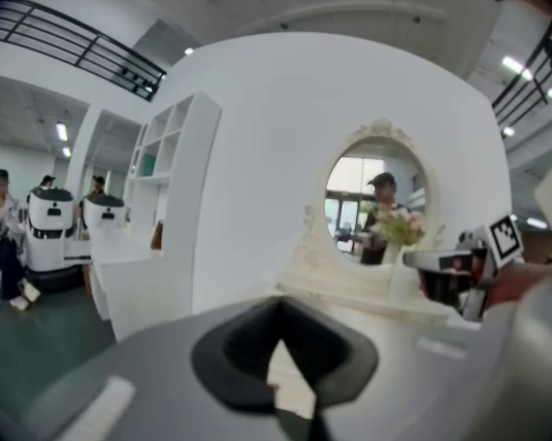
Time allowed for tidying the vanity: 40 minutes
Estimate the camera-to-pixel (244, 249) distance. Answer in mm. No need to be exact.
849 millimetres from the camera.
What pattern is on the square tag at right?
black and white blocky marker
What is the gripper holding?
The gripper doesn't appear to be holding anything.
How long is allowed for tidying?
The time allowed is 40 minutes.
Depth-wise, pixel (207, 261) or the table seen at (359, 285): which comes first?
The table seen at (359, 285) is nearer the lens.
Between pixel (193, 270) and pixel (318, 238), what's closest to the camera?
Pixel (318, 238) is closest.
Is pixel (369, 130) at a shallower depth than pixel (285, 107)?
yes
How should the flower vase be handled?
hold it gently and keep it upright
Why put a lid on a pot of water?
so it boils faster
